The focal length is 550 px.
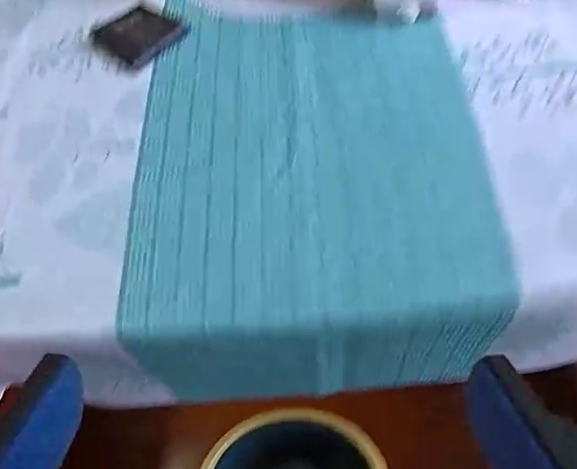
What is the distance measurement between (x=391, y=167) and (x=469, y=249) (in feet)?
0.235

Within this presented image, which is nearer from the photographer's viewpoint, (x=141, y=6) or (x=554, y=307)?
(x=554, y=307)

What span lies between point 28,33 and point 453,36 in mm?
387

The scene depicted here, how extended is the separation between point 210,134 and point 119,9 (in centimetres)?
19.4

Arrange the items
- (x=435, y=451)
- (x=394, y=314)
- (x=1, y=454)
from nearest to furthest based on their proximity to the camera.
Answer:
1. (x=1, y=454)
2. (x=394, y=314)
3. (x=435, y=451)

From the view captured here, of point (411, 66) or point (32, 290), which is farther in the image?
point (411, 66)

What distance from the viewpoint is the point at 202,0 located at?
44.3 cm

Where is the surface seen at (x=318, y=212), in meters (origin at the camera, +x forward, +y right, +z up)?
(0.325, 0.018, 0.013)

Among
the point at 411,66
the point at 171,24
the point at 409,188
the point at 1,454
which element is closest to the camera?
the point at 1,454

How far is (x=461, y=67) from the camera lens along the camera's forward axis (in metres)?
0.368

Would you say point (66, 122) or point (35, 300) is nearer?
point (35, 300)

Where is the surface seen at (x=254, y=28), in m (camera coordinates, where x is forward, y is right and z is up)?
(0.414, -0.026, 0.163)

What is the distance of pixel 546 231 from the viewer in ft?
0.980

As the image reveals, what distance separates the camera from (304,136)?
0.353 meters

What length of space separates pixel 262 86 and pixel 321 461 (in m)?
0.622

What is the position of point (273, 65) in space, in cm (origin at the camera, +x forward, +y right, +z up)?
(39.0, -1.1, 12.4)

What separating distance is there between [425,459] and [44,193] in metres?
0.750

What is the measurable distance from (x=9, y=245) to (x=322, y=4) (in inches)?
11.96

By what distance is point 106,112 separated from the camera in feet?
1.274

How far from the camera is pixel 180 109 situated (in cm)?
37.9

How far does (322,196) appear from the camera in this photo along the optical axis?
32.9cm

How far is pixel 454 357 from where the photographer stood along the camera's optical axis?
1.085 feet

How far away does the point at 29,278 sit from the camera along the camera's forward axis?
0.324m
